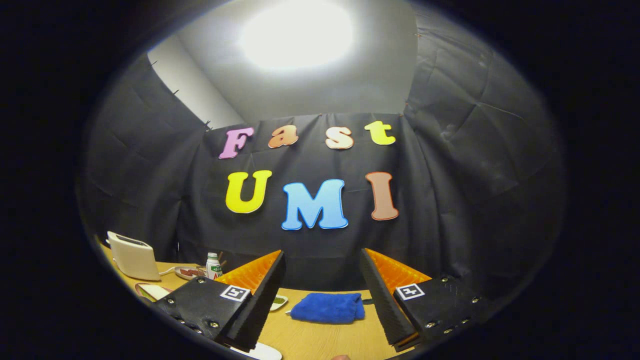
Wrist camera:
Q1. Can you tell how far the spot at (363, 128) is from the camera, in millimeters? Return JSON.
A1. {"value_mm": 1059}

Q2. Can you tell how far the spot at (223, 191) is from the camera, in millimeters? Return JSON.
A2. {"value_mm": 898}

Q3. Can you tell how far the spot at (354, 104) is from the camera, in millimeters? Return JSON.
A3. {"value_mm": 1989}

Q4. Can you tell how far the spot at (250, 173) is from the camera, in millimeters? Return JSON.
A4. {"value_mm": 948}

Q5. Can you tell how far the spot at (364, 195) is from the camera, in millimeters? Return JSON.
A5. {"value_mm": 847}

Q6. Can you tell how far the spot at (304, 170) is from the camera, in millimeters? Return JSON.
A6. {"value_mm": 929}

